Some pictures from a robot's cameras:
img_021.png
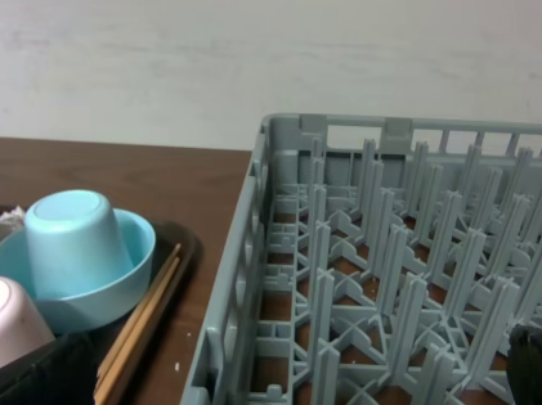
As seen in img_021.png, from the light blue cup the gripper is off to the right.
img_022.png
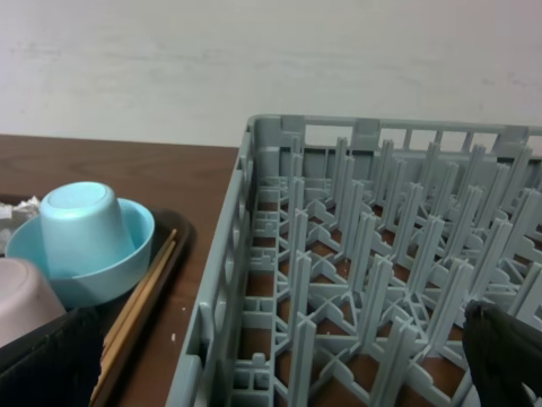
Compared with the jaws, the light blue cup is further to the left in the image.
